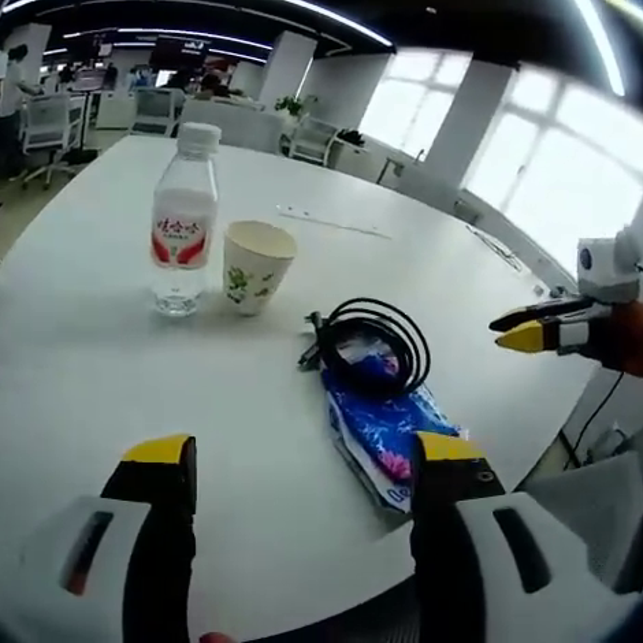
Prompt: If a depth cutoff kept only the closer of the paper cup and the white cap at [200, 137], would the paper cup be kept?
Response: no

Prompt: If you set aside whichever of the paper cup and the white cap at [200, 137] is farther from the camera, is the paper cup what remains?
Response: no

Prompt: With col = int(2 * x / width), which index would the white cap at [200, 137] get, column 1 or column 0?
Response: column 0

